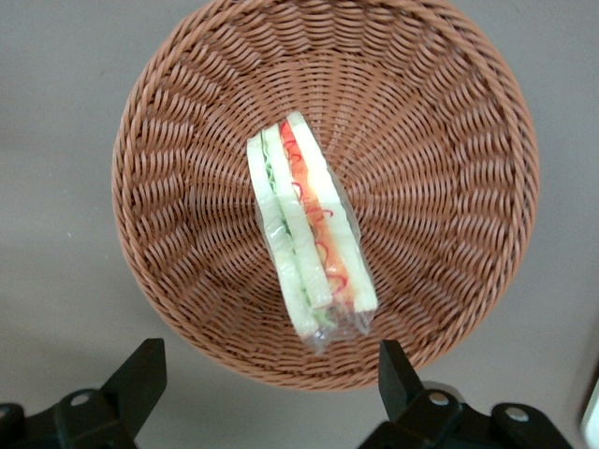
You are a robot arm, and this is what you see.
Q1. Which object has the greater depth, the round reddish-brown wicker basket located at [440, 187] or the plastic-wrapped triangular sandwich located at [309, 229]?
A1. the round reddish-brown wicker basket

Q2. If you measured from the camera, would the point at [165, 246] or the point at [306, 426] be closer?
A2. the point at [165, 246]

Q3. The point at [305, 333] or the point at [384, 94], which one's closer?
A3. the point at [305, 333]

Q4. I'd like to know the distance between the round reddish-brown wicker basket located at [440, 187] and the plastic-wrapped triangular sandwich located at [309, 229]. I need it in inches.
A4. approximately 5.2 in

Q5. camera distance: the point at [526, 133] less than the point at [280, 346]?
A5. yes

